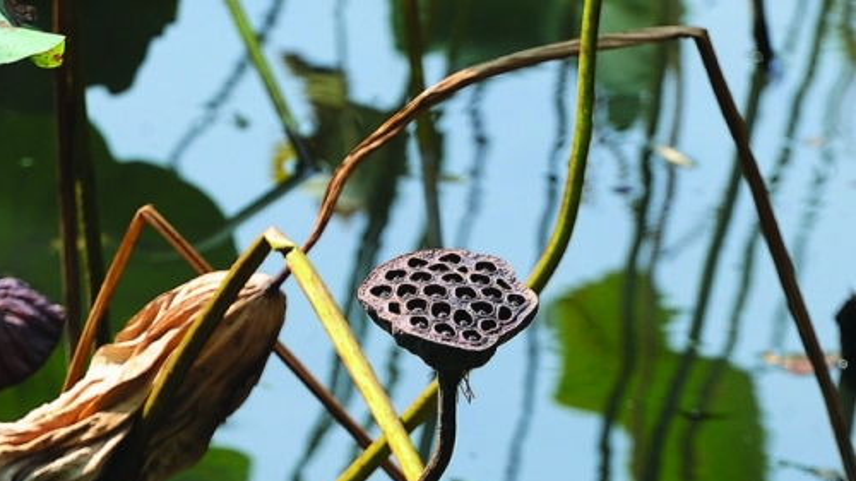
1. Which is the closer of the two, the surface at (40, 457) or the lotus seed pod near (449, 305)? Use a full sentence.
Measured from the camera, the closer of the surface at (40, 457) and the lotus seed pod near (449, 305) is the lotus seed pod near (449, 305).
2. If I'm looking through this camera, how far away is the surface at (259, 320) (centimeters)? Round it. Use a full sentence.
Looking through the camera, the surface at (259, 320) is about 151 centimeters away.
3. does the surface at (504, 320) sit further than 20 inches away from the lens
Yes
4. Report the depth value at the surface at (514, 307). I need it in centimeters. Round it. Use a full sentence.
The distance between the lens and the surface at (514, 307) is 122 centimeters.
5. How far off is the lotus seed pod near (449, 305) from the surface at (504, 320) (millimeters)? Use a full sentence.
A straight line from the surface at (504, 320) to the lotus seed pod near (449, 305) would be 32 millimeters long.
